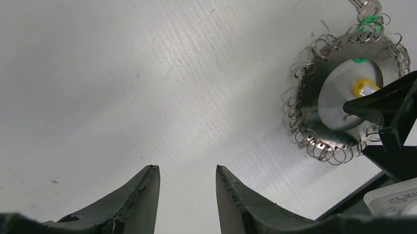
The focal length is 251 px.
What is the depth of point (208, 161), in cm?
28.3
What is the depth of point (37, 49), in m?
0.210
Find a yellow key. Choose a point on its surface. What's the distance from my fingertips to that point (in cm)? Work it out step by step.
Where the fingertips would meet: pixel (187, 170), depth: about 14.9 cm
Yellow key: pixel (365, 87), depth: about 29.2 cm
Ahead = object depth - fingertip depth = 29.2 - 14.9 = 14.3 cm
Right of the fingertips: about 20.9 cm
Down from the fingertips: about -8.0 cm
Straight-line distance = sqrt(ahead^2 + right^2 + down^2) = sqrt(14.3^2 + 20.9^2 + (-8.0)^2) = 26.6 cm
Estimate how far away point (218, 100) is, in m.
0.261
